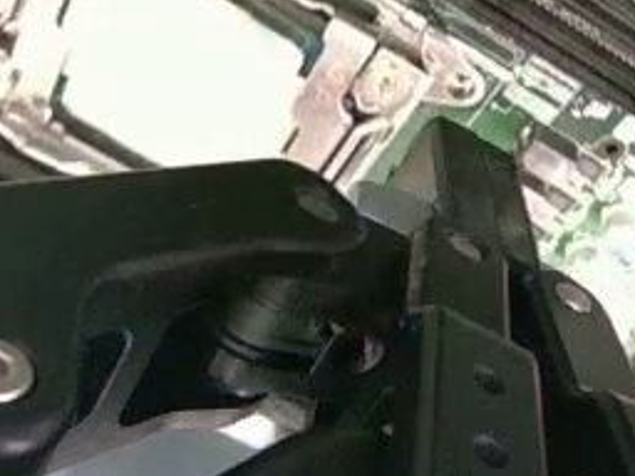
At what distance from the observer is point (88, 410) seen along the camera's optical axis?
0.095 metres

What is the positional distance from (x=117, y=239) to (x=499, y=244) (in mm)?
58

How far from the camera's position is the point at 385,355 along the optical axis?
10.1 cm

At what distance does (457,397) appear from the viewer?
8.6cm

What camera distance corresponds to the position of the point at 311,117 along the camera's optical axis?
19.6 cm

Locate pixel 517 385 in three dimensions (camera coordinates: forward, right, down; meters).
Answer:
(0.091, 0.019, 0.014)

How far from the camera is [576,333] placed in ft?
0.386

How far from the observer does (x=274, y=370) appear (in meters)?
0.111

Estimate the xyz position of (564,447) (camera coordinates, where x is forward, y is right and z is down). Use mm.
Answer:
(103, 26, 22)

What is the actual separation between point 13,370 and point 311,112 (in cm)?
12.8

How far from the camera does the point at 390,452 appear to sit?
8.4 centimetres

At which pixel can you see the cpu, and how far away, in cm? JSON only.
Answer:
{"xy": [184, 70], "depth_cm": 19.5}

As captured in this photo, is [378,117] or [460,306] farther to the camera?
[378,117]

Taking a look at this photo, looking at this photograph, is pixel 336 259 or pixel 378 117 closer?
pixel 336 259

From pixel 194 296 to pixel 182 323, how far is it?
11 mm

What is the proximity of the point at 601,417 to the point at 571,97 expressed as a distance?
10.3 cm

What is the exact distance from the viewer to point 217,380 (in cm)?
10.9

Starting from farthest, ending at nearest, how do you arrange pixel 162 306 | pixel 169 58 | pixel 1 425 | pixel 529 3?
pixel 169 58
pixel 529 3
pixel 162 306
pixel 1 425
